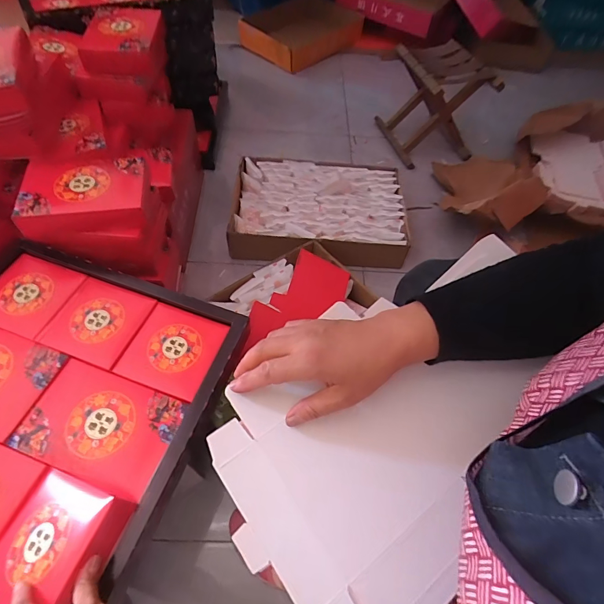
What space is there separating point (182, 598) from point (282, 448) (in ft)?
1.536

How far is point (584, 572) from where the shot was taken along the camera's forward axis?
161 mm

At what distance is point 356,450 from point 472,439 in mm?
105

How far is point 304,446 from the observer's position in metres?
0.331

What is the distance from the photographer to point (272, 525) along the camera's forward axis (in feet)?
0.987

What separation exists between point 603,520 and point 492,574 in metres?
0.057

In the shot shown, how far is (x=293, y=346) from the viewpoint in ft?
1.049

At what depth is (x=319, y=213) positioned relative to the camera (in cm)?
97.2

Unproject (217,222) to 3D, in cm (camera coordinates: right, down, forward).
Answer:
(-26.8, -25.1, 116.1)

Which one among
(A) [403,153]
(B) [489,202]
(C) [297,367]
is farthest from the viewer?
(A) [403,153]

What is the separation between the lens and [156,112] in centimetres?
78.4

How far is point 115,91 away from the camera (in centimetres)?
73.5

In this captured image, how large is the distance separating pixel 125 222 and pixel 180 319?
188 millimetres

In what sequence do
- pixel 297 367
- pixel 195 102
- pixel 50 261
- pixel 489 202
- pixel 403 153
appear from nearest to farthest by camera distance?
pixel 297 367 < pixel 50 261 < pixel 489 202 < pixel 195 102 < pixel 403 153

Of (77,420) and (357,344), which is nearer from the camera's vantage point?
(357,344)

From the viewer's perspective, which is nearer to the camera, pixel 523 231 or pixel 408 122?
pixel 523 231

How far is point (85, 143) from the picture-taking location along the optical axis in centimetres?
66.2

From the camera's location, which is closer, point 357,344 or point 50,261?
point 357,344

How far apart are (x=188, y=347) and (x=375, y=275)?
58.7cm

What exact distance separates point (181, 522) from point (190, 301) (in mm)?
388

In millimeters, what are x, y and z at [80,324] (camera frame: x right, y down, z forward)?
(-339, 34, 559)

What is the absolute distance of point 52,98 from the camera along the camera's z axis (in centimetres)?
66.5

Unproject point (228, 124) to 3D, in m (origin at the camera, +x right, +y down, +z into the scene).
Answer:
(-0.280, -0.672, 1.390)
